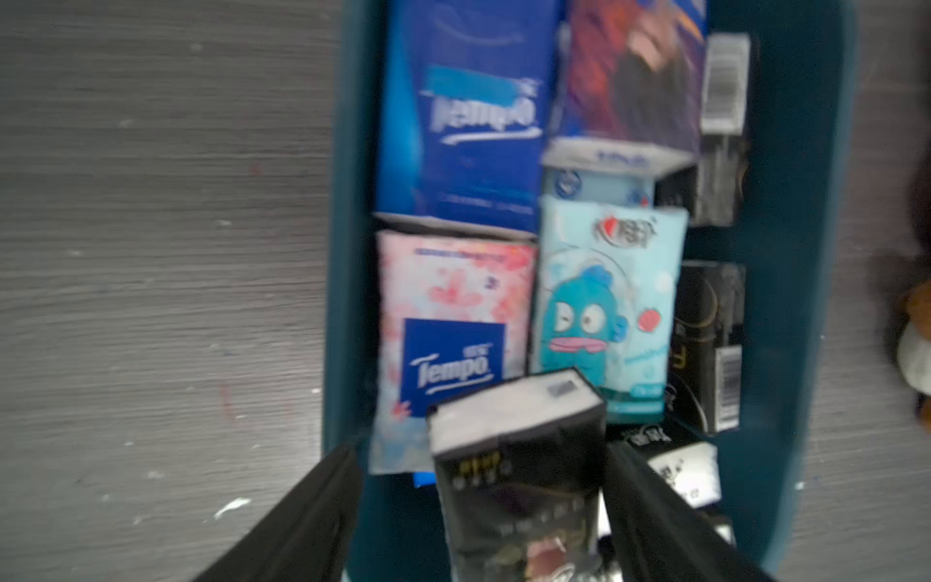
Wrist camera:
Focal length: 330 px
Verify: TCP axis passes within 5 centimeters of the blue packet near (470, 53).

no

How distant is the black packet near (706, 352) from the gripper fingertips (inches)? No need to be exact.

I estimate 4 inches.

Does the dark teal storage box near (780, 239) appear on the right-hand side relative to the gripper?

yes

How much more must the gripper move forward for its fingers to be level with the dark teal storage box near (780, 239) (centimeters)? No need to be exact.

Around 5 centimeters to go.

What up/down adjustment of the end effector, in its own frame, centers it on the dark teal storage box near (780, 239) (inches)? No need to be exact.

It's 2 inches up.

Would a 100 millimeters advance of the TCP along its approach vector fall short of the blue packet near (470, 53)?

no

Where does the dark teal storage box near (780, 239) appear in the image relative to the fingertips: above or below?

The dark teal storage box near (780, 239) appears above the fingertips in the image.

